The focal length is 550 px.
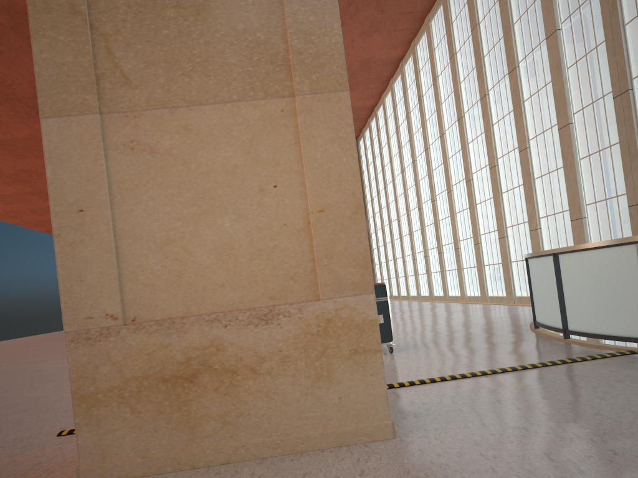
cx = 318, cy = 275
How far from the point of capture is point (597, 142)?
18851 mm

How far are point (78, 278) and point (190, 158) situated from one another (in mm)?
1578

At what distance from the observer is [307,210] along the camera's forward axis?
5.53m

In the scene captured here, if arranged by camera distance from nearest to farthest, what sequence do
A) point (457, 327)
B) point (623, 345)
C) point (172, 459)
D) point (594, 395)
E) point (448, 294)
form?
point (172, 459) → point (594, 395) → point (457, 327) → point (623, 345) → point (448, 294)

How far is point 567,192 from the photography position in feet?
68.3

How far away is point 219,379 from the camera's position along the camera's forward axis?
17.6 feet

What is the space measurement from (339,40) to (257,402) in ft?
12.2

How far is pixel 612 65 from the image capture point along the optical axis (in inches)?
688

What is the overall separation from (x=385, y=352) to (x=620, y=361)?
5082 millimetres

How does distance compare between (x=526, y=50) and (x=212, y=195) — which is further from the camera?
(x=526, y=50)

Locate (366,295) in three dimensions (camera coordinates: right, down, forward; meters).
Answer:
(0.48, 0.21, 5.52)

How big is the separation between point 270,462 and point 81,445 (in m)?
1.80

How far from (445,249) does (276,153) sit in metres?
31.7

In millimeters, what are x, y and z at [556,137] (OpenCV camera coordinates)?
(9223, -5345, 21450)

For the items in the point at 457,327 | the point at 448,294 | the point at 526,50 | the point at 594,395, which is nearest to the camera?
the point at 594,395

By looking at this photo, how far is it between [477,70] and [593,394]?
24707mm

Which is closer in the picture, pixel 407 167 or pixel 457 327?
pixel 457 327

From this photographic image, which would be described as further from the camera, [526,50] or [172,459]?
[526,50]

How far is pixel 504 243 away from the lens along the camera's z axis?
26.8 m

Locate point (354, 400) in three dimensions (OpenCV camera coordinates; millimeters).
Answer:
(349, 1245, 5470)

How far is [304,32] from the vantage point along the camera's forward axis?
5559mm

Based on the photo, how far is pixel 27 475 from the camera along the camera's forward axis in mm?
5788

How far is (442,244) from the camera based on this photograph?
36445mm
